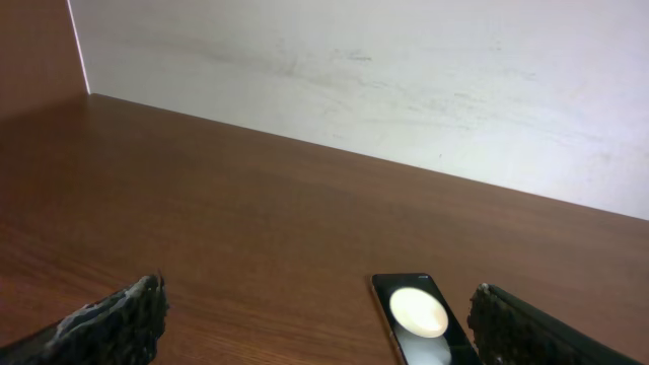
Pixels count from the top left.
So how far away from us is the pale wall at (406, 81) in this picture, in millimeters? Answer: The depth is 553 millimeters.
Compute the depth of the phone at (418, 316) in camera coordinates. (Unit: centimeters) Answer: That's 31.0 centimeters.
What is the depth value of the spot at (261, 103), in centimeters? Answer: Close to 60.9 centimeters.
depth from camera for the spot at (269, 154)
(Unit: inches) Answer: It's 22.0 inches away.
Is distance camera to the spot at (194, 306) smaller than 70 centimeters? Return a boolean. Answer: true
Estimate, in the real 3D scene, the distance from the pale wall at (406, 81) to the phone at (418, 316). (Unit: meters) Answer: They're about 0.387 meters apart.
